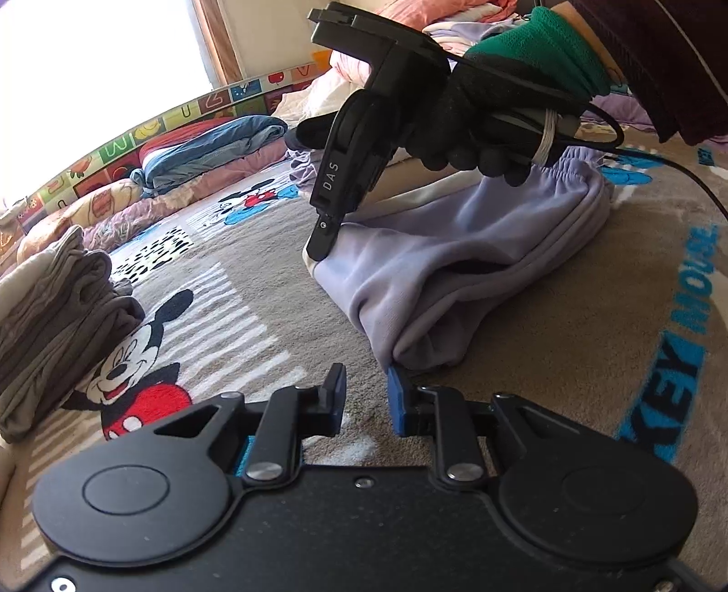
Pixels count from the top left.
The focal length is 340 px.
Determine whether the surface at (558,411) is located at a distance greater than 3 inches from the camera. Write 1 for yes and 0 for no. 1
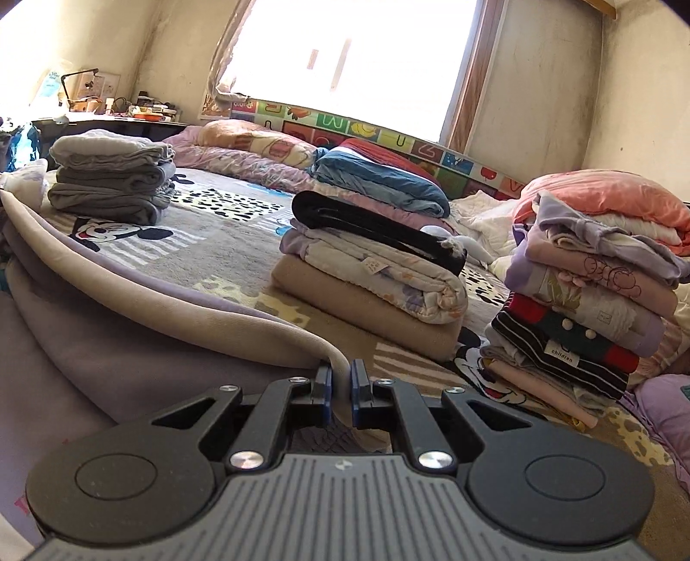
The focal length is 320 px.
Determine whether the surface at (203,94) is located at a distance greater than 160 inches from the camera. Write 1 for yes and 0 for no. 0
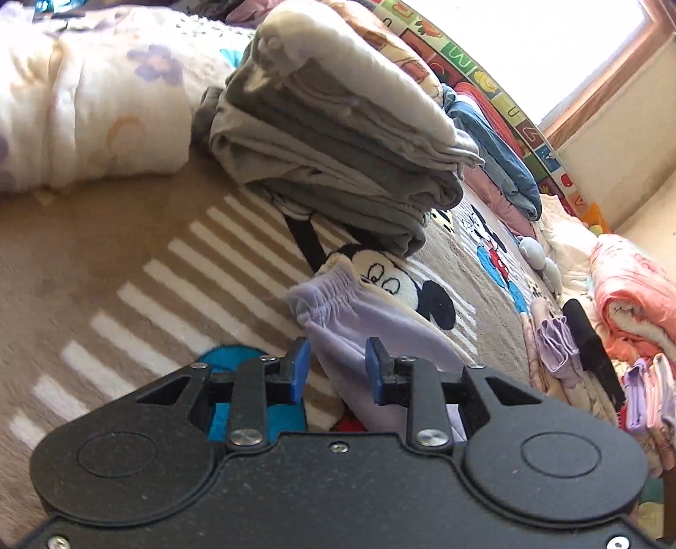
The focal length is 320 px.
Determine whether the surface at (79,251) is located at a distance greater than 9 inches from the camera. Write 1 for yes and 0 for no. 0
